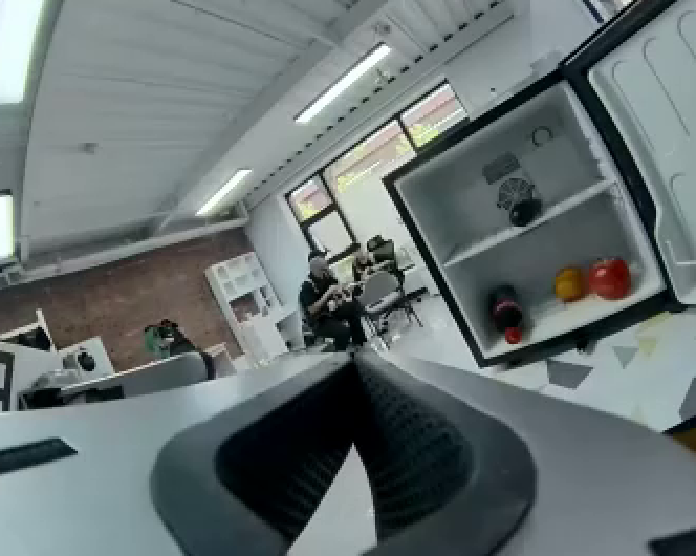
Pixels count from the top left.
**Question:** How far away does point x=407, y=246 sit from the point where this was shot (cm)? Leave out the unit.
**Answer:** 375.4

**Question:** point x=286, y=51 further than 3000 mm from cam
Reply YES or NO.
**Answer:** NO.

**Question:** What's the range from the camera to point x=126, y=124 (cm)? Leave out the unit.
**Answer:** 216.6

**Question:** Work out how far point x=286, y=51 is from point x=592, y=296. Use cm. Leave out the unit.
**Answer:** 277.8

